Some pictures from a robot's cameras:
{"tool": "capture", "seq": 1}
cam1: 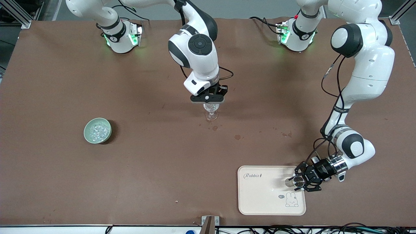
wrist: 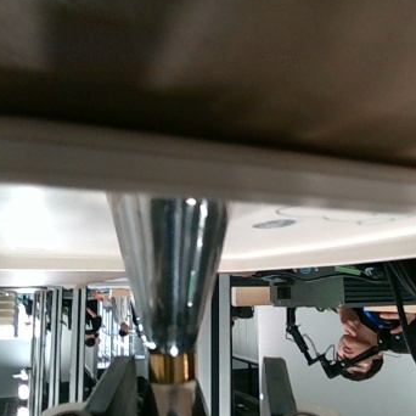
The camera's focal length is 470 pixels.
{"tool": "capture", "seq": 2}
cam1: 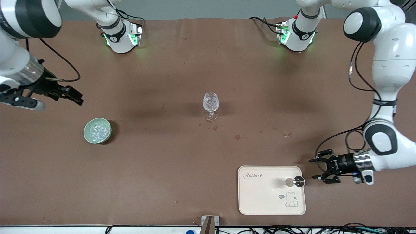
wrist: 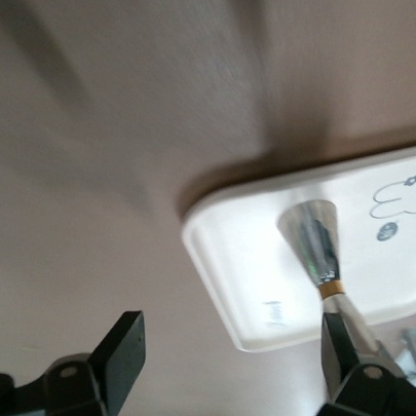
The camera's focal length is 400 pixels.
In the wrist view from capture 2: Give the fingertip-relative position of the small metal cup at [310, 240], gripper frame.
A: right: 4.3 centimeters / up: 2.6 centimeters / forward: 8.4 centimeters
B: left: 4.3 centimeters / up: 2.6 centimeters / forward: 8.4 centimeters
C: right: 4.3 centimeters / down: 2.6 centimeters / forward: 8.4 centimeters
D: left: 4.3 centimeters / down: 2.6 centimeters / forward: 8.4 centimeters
A

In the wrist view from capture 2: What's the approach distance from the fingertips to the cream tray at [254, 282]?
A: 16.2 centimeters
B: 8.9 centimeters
A

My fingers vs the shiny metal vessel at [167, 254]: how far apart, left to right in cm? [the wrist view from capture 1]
Left: 0.5 centimeters

